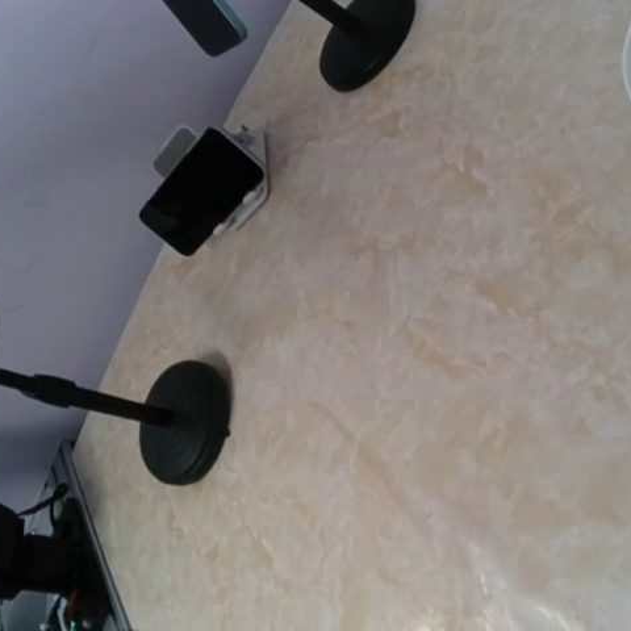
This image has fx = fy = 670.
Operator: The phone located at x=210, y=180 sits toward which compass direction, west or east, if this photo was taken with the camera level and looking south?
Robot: East
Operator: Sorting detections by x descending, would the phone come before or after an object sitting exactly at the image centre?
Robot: After
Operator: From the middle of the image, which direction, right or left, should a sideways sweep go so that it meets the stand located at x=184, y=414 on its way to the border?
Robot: Left
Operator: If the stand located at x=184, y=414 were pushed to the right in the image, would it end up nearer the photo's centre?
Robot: Yes
